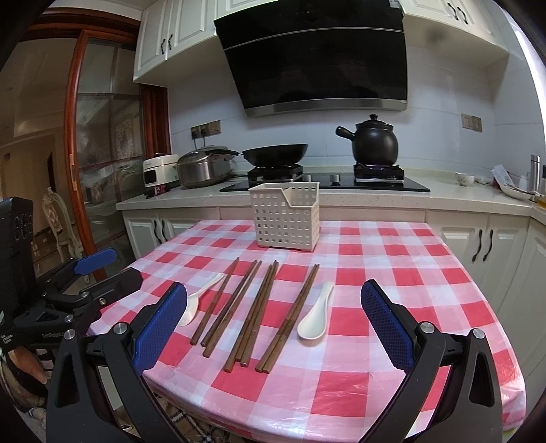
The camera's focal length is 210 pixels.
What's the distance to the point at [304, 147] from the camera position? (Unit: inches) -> 33.8 inches
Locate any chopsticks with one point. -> [259, 307]
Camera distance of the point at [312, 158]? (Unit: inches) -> 45.8 inches
